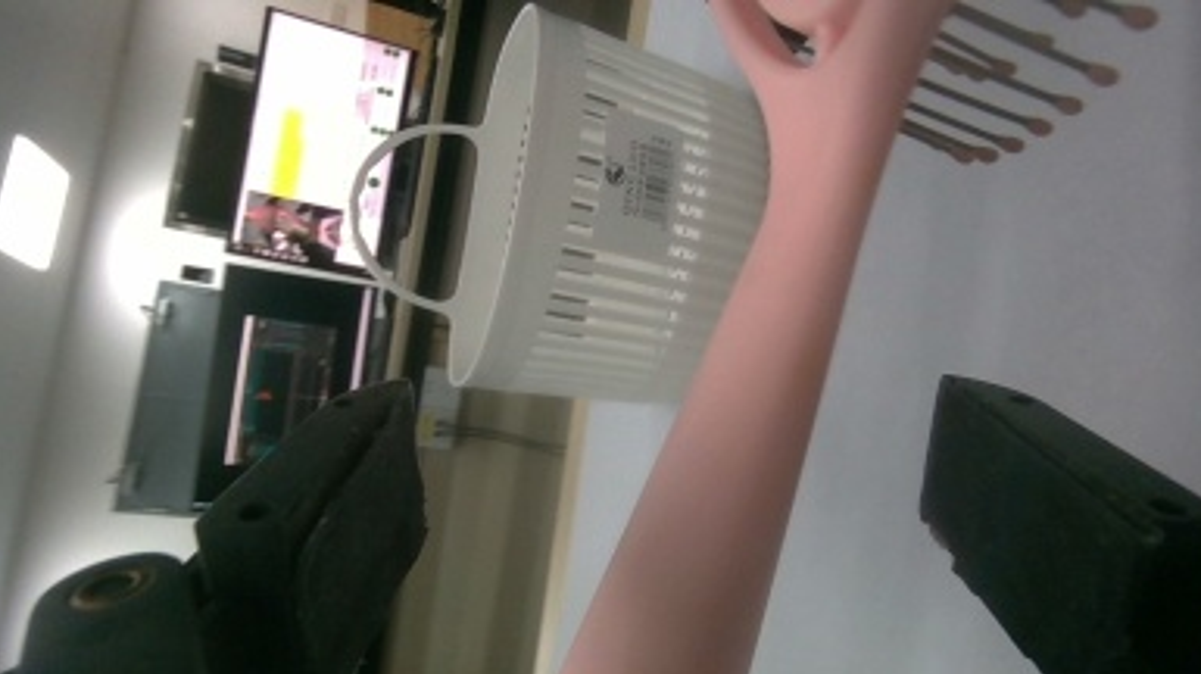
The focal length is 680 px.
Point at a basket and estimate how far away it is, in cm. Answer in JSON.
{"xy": [616, 138], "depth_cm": 23.5}
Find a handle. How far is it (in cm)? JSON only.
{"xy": [403, 135], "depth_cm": 31.6}
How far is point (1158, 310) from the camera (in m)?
0.131
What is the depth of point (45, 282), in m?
3.639
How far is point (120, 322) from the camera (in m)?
3.812
